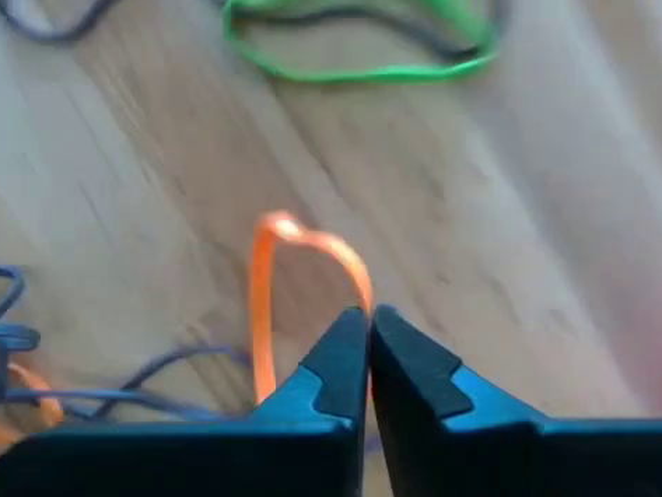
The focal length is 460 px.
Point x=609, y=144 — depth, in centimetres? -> About 13.8 centimetres
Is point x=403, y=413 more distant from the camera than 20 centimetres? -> Nope
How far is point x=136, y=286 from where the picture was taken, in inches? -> About 5.6 inches
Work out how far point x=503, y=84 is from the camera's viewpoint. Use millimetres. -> About 135 millimetres
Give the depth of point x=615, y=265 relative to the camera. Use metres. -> About 0.144 metres
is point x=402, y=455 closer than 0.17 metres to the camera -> Yep
